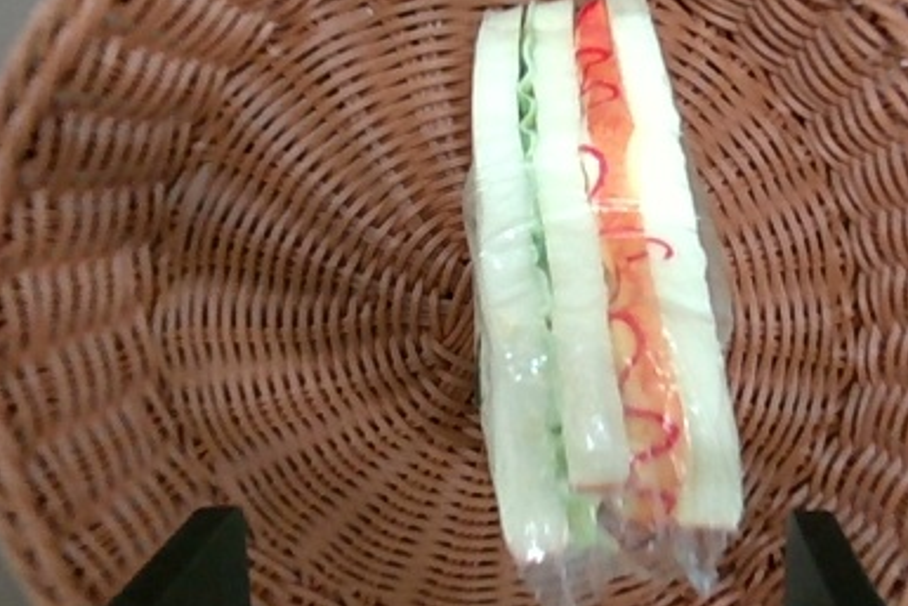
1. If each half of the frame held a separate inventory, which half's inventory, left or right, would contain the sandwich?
right
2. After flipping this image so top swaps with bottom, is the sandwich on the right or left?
right
